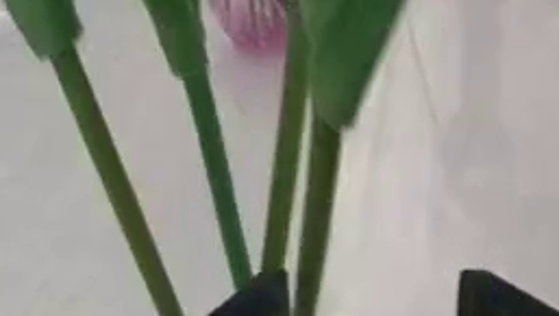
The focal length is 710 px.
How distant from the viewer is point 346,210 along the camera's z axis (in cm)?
33.5

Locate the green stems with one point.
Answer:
[309, 253]

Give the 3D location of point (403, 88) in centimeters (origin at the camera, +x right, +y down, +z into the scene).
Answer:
(7.1, -3.9, 40.0)

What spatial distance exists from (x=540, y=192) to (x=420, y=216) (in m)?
0.058

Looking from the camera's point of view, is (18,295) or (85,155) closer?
(18,295)

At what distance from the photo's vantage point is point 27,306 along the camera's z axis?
0.316 meters

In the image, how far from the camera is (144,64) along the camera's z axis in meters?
0.451

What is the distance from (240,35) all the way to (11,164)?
0.499ft

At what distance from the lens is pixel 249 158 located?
0.372 meters

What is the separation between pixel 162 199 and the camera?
1.172 feet

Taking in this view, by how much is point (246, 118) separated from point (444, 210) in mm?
127

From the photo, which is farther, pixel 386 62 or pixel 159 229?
pixel 386 62

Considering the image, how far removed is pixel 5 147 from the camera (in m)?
0.406

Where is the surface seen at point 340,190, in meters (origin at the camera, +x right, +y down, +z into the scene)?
(0.030, 0.016, 0.346)

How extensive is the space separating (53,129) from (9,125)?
0.028m

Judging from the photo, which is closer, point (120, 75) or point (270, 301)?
point (270, 301)

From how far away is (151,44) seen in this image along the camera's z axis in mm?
468

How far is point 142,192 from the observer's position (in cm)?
36.3
